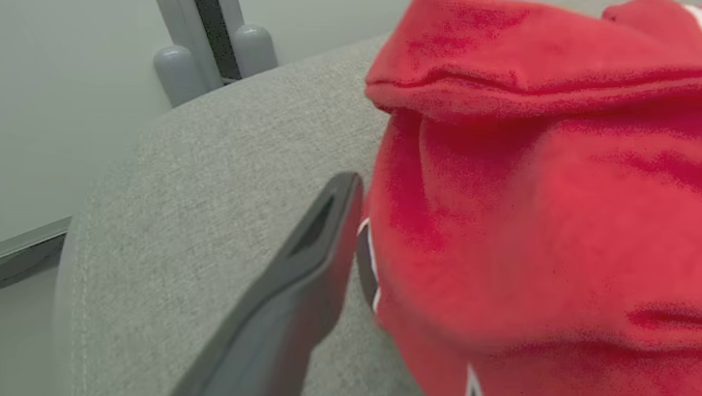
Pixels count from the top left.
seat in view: Yes.
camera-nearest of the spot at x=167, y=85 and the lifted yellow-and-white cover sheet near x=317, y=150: No lifted yellow-and-white cover sheet visible.
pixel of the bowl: No bowl in this image.
